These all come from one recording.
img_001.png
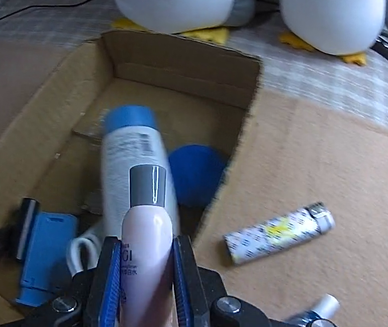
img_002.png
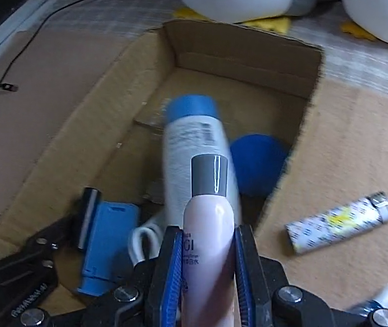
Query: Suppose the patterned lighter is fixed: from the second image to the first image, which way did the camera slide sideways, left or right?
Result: Right.
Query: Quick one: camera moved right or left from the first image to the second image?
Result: Left.
